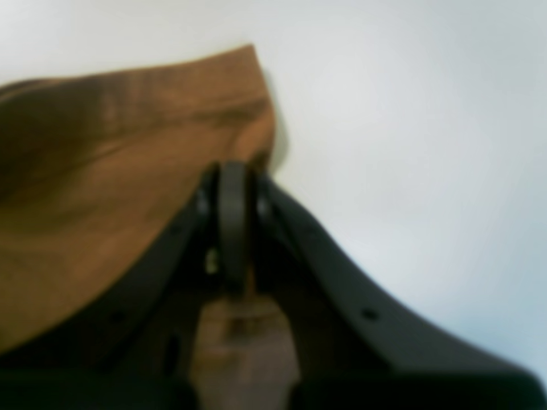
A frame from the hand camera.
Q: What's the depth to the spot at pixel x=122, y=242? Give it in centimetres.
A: 12.6 centimetres
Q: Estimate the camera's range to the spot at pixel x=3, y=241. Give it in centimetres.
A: 11.9 centimetres
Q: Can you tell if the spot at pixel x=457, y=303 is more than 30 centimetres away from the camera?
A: no
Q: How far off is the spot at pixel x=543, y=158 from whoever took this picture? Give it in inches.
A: 5.9 inches
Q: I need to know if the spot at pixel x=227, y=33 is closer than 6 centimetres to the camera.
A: no
